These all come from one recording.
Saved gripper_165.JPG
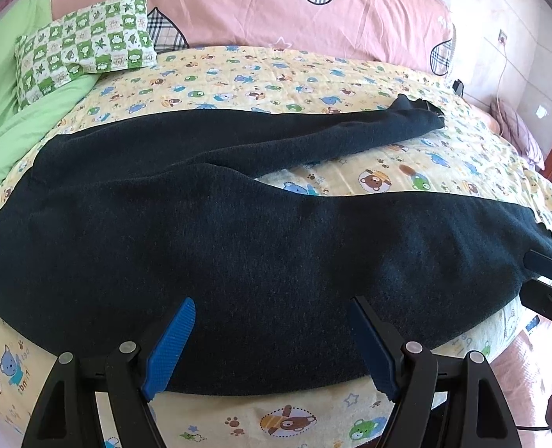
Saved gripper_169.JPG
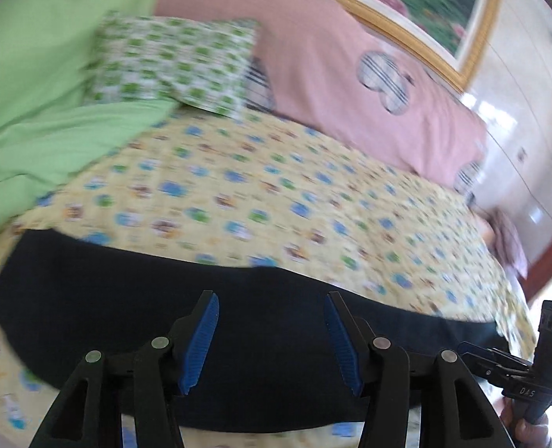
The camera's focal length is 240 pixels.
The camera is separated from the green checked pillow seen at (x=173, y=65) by 37 cm.
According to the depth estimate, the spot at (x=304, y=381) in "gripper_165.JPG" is 11 cm from the camera.
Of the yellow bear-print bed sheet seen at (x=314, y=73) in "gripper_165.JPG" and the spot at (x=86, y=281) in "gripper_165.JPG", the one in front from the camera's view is the spot at (x=86, y=281) in "gripper_165.JPG".
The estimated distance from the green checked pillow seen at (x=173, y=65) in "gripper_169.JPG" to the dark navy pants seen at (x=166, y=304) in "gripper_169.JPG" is 44 cm.
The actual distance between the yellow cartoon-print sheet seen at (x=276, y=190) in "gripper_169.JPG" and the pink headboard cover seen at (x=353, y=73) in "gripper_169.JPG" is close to 41 cm.
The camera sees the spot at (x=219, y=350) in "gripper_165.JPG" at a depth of 12 cm.
